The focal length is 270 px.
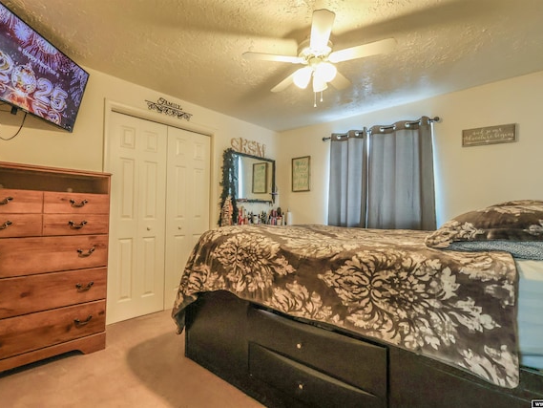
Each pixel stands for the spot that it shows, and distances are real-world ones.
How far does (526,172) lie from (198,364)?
124 inches

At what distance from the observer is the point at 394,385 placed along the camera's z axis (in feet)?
3.53

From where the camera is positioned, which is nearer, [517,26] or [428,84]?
[517,26]

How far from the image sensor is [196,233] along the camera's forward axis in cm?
319

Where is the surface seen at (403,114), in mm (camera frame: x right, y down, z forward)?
(1486, -1018, 3094)

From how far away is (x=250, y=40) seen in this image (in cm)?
194

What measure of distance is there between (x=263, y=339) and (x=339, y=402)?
458 millimetres

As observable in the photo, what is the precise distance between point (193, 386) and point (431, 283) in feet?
4.74

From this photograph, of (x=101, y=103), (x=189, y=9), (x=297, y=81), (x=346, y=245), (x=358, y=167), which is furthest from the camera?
(x=358, y=167)

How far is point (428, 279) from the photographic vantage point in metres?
1.00

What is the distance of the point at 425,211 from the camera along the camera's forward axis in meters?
2.84

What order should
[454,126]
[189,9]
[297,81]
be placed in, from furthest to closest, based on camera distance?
[454,126] > [297,81] > [189,9]

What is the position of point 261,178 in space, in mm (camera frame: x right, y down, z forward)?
(-161, -376, 3891)

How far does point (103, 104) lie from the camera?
2.40 metres

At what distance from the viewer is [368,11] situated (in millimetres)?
1691

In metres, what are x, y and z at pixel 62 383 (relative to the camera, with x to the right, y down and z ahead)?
(-1.27, 1.08, 1.57)

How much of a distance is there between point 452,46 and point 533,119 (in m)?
1.13

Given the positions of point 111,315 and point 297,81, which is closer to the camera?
point 297,81

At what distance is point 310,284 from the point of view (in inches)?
50.9

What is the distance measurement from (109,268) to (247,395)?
1758mm

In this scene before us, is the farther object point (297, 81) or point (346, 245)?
point (297, 81)

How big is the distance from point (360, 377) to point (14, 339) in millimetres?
2051

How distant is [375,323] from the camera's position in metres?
1.10
